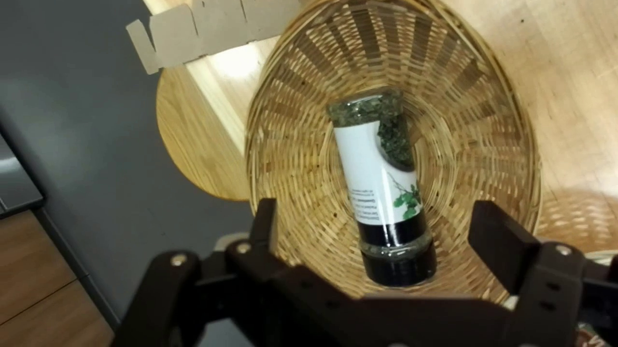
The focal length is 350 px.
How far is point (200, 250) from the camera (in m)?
1.659
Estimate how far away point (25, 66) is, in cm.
175.9
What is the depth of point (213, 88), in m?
0.301
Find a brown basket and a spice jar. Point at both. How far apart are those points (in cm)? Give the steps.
Brown basket: pixel (357, 46), depth ≈ 22.3 cm
Spice jar: pixel (398, 251), depth ≈ 22.6 cm
Difference across the image ≈ 13.3 cm
Depth difference = 22.6 - 22.3 = 0.3 cm
Total distance = sqrt(difference across the image^2 + depth difference^2) = sqrt(13.3^2 + 0.3^2) = 13.3 cm
